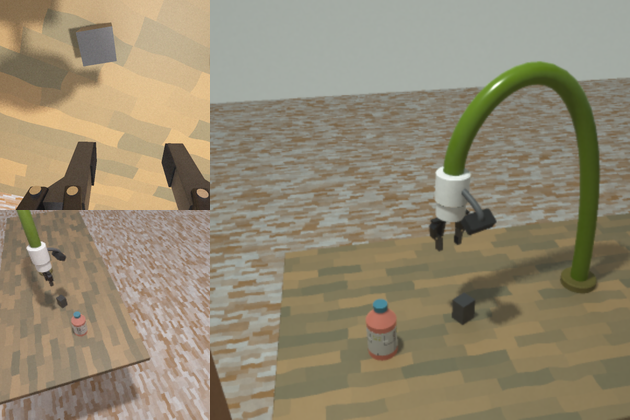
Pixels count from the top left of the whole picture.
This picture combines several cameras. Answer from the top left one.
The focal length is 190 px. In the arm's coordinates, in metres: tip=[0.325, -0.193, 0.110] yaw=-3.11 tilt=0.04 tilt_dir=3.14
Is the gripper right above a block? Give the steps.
Block: at (96, 44)
Where the gripper would land: (116, 66)
Offset right in the picture ≈ -0.025 m
Offset up in the picture ≈ 0.038 m
Picture right, in the arm's axes = (cos(yaw), sin(yaw)) = (cos(-3.11), sin(-3.11)) = (-1.000, -0.032)
Picture up, in the arm's axes = (-sin(yaw), cos(yaw)) = (0.032, -1.000)
Move = offset right · picture right + offset up · picture up = -0.025 · (-1.000, -0.032) + 0.038 · (0.032, -1.000) = (0.026, -0.037) m
Target = tip + move = (0.325, -0.193) + (0.026, -0.037) = (0.351, -0.230) m
Length of the move = √(0.026² + (-0.037)²) = 0.045 m
Lined up (within 0.02 m)? 0.045 ≥ 0.02, so no
